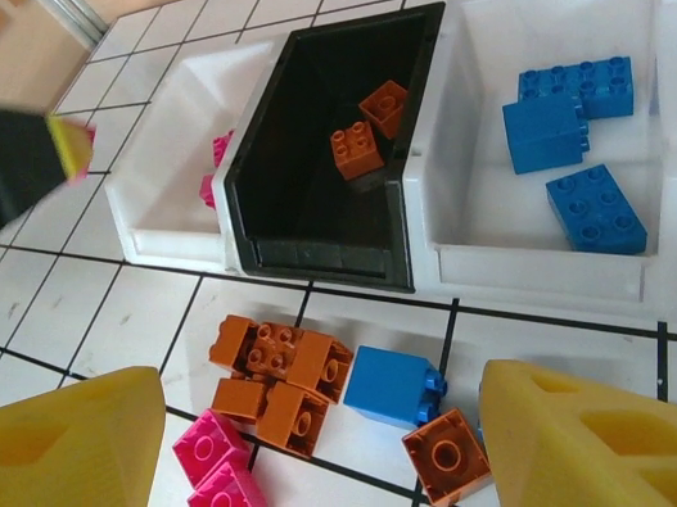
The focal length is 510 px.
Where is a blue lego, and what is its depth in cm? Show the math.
Location: (597, 218)
Opposite edges: (565, 232), (627, 201)
Span in the image = √((627 - 565)² + (232 - 201)²) = 69 px
Physical span ≈ 3.4 cm
Depth = focal length × physical span / span in the image = 510 × 3.4 / 69 = 25.1 cm
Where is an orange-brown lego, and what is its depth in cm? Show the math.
Location: (357, 157)
Opposite edges: (347, 129), (363, 174)
Span in the image = √((363 - 347)² + (174 - 129)²) = 48 px
Physical span ≈ 3.6 cm
Depth = focal length × physical span / span in the image = 510 × 3.6 / 48 = 38.2 cm
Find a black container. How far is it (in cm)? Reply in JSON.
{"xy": [303, 223], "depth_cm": 37.5}
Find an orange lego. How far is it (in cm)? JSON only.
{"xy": [383, 105], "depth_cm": 38.0}
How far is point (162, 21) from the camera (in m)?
0.708
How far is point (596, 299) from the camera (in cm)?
23.1
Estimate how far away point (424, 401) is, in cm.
24.8
